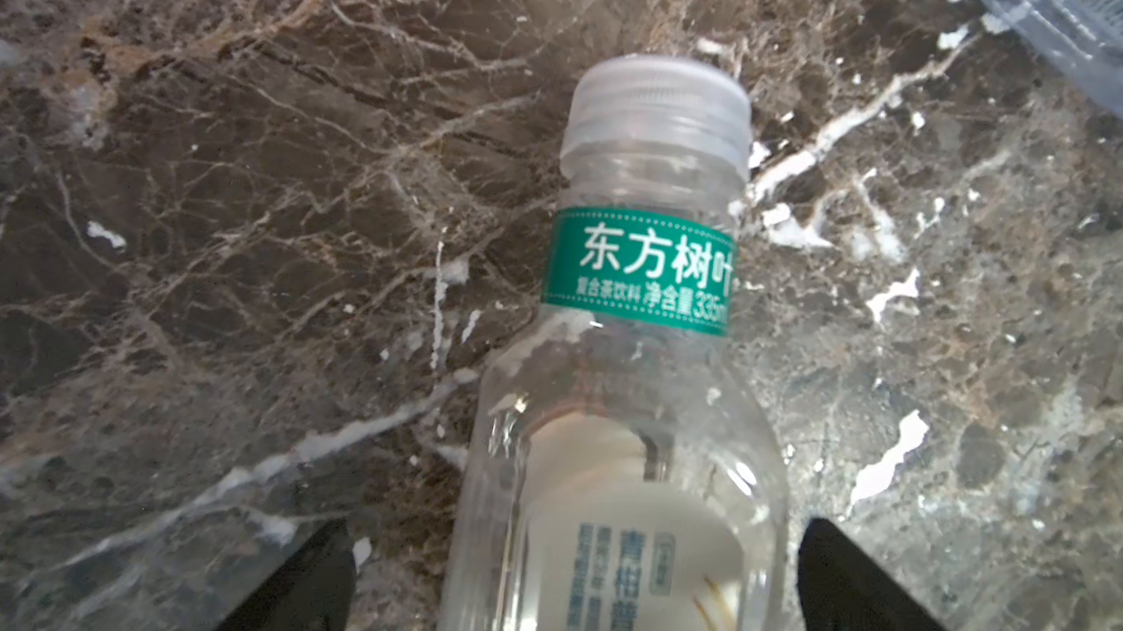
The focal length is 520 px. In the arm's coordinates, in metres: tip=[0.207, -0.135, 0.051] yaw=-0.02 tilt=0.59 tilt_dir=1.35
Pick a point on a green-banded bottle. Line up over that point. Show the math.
Green-banded bottle: at (615, 445)
Spot straight below the gripper: (567, 551)
Gap right in the picture ≈ 0.006 m
Gap up in the picture ≈ 0.021 m
Picture right, in the arm's axes = (cos(yaw), sin(yaw)) = (cos(-0.02), sin(-0.02)) = (1.000, -0.020)
Picture up, in the arm's axes = (-sin(yaw), cos(yaw)) = (0.020, 1.000)
Move = gap right × picture right + gap up × picture up = 0.006 × (1.000, -0.020) + 0.021 × (0.020, 1.000) = (0.006, 0.021) m
Goal = tip + move = (0.207, -0.135) + (0.006, 0.021) = (0.213, -0.114) m
Length of the move = √(0.006² + 0.021²) = 0.022 m
Lined up to begin with (within 0.02 m)? 0.022 ≥ 0.02, so no
